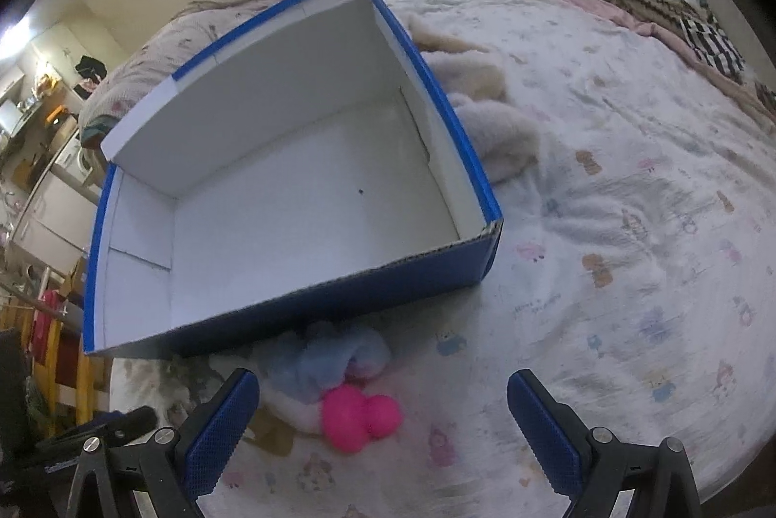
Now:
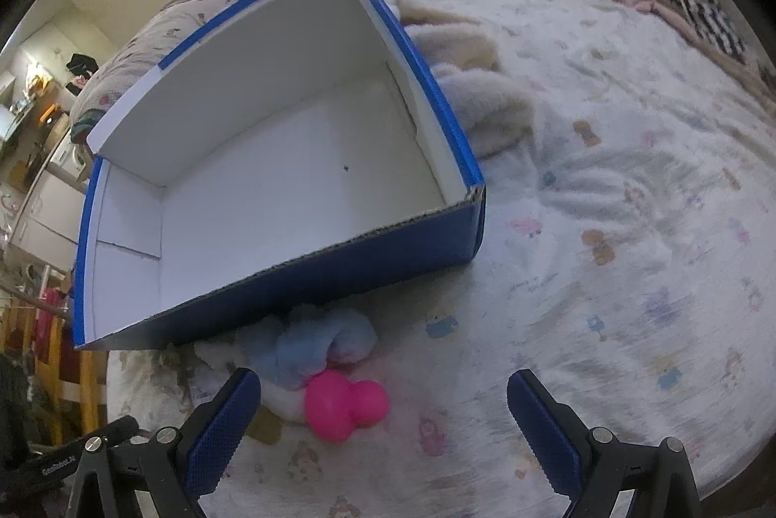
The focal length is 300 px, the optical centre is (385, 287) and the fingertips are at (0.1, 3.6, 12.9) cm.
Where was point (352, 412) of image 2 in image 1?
[366, 425]
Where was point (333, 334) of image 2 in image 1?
[352, 350]
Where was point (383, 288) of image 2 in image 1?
[396, 308]
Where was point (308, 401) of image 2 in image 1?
[324, 415]
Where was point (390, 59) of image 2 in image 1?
[406, 88]
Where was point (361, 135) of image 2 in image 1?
[375, 161]
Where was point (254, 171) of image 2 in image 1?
[269, 190]
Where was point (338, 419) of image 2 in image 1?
[353, 431]
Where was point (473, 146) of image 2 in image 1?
[488, 179]
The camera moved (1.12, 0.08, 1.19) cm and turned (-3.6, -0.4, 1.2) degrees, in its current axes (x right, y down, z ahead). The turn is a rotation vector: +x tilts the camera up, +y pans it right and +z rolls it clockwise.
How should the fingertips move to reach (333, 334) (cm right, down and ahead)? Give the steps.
In image 1: (352, 350)
Lens distortion: small
Without the rotation = (352, 350) rotated by (3.6, 0.4, -1.2) degrees = (356, 331)
Shift in x = 356 - 333 = 23 px
Pixels from centre = 356 - 385 = -29 px
Depth = (focal length * move right - pixels from centre * move ahead) / shift = (300 * 1.12 - (-29) * 1.19) / 23 = (336 - (-34.51)) / 23 = 370.51 / 23 = 16.1 cm
Right of the camera = (x - centre x) * depth / focal length = (333 - 385) * 16.1 / 300 = -2.8 cm
Down from the camera = (y - centre y) * depth / focal length = (334 - 287) * 16.1 / 300 = 2.5 cm
From the fingertips = (right, down, depth) - fingertips = (-2.8, 2.5, 16.1) - (0.1, 3.6, 12.9) = (-2.9, -1.1, 3.2) cm
Between the fingers? no
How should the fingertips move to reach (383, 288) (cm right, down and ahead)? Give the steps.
In image 1: (396, 308)
Lens distortion: small
Without the rotation = (396, 308) rotated by (3.6, 0.4, -1.2) degrees = (398, 289)
Shift in x = 398 - 383 = 15 px
Pixels from centre = 398 - 385 = 13 px
Depth = (focal length * move right - pixels from centre * move ahead) / shift = (300 * 1.12 - 13 * 1.19) / 15 = (336 - 15.47) / 15 = 320.53 / 15 = 21.4 cm
Right of the camera = (x - centre x) * depth / focal length = (383 - 385) * 21.4 / 300 = -0.1 cm
Down from the camera = (y - centre y) * depth / focal length = (288 - 287) * 21.4 / 300 = 0.1 cm
From the fingertips = (right, down, depth) - fingertips = (-0.1, 0.1, 21.4) - (0.1, 3.6, 12.9) = (-0.2, -3.5, 8.5) cm
Between the fingers? no
